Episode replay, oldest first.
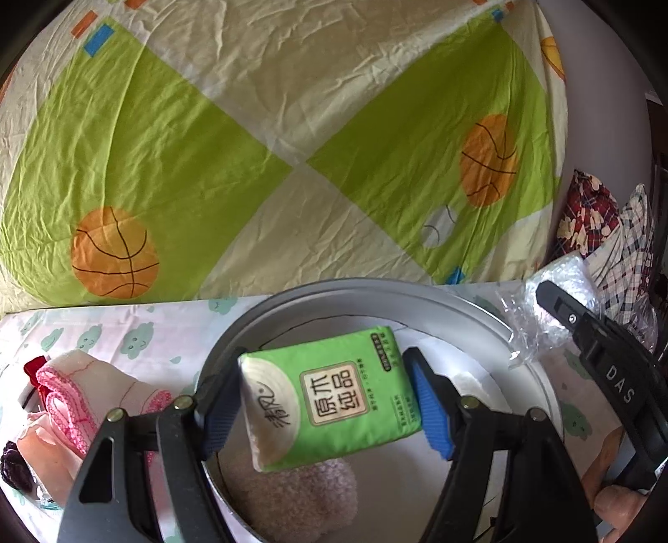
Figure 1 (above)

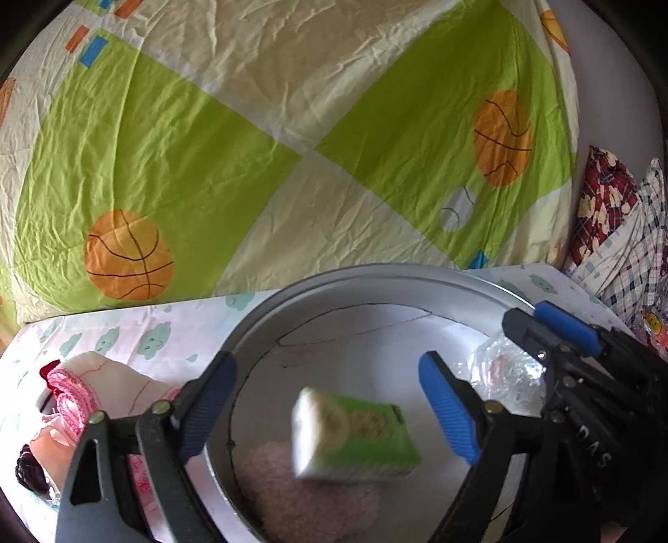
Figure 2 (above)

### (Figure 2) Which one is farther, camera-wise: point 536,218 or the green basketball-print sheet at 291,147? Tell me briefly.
point 536,218

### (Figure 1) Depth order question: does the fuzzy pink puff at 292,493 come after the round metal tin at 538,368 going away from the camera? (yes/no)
No

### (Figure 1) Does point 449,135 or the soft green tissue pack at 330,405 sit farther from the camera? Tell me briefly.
That's point 449,135.

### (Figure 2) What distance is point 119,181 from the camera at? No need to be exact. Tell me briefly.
I'd say 0.20 metres.

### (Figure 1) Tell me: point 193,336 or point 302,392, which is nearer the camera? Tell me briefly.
It looks like point 302,392 is nearer.

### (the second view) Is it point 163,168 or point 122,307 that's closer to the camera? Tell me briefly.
Point 163,168, it seems.

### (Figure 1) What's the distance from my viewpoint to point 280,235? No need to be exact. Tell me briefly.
I'd say 0.32 metres.

